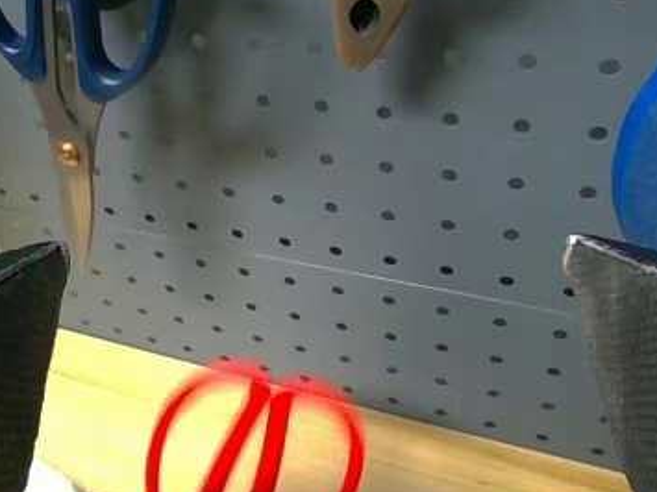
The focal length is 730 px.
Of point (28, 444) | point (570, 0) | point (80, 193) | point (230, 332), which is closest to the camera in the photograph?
point (28, 444)

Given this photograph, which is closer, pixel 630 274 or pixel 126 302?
pixel 630 274

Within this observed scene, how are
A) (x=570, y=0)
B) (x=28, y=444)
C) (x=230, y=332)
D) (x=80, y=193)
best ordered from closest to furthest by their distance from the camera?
(x=28, y=444), (x=570, y=0), (x=80, y=193), (x=230, y=332)

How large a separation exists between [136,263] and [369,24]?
0.733 feet

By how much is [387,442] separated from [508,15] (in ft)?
0.760

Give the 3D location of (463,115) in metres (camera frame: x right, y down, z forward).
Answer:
(0.049, -0.048, 0.273)

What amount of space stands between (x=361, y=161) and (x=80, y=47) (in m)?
0.120

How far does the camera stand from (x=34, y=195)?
1.272 ft

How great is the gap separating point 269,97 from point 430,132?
6.5 cm

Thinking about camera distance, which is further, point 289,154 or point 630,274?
point 289,154

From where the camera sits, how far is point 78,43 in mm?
245

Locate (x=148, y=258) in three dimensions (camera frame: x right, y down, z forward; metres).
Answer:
(-0.099, 0.007, 0.393)

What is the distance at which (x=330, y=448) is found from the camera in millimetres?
381

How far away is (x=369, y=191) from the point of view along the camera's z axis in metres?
0.314

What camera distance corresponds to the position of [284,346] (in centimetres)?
40.9

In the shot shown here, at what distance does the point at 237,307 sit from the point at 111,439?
0.322 feet

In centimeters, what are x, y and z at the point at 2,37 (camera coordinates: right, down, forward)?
(-11.9, -7.6, 25.3)

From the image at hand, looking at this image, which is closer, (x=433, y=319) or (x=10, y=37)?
(x=10, y=37)

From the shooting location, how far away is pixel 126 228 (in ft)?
1.254

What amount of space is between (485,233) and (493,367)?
8.7 centimetres

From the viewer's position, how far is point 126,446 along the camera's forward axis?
0.385 m

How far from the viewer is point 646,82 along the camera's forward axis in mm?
229

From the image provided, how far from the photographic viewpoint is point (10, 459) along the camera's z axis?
3.01 inches
